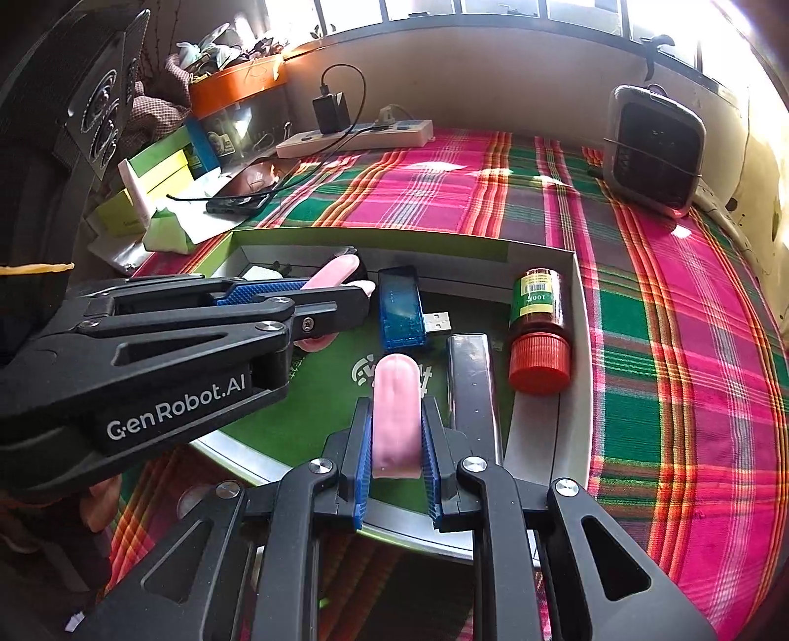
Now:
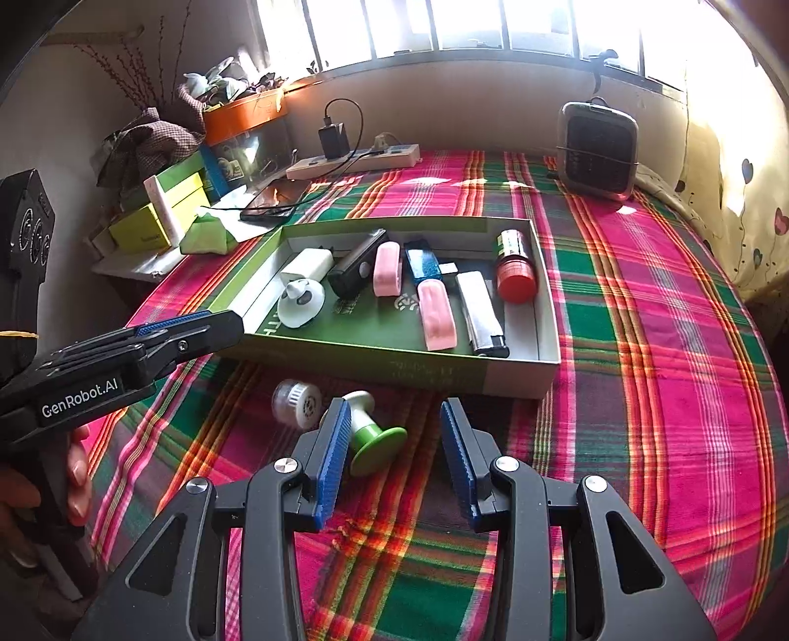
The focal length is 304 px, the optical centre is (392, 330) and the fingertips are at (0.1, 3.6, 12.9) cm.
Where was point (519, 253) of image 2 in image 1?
[548, 314]
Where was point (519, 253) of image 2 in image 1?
[549, 313]
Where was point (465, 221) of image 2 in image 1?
[476, 243]
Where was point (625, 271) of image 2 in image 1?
[684, 335]
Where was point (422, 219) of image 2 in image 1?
[414, 235]
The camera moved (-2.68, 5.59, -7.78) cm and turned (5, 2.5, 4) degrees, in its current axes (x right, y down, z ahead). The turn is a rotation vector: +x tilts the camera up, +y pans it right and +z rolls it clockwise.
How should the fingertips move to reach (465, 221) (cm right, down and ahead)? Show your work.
Same point in image 1: (476, 243)
Lens distortion: too large to triangulate
Depth by eye ≈ 23.9 cm
Right of the camera ≈ 6.2 cm
Down from the camera ≈ -9.2 cm
From the fingertips = (right, down, depth) - fingertips = (6.2, -9.2, 23.9) - (0.1, 3.6, 12.9) = (6.1, -12.8, 11.0) cm
Between the fingers? no
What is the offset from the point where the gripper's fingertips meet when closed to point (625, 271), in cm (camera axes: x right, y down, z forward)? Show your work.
Same point in image 1: (684, 335)
Lens distortion: too large to triangulate
Depth by eye ≈ 21.7 cm
Right of the camera ≈ 21.7 cm
Down from the camera ≈ -5.5 cm
From the fingertips = (right, down, depth) - fingertips = (21.7, -5.5, 21.7) - (0.1, 3.6, 12.9) = (21.6, -9.1, 8.8) cm
Between the fingers? no
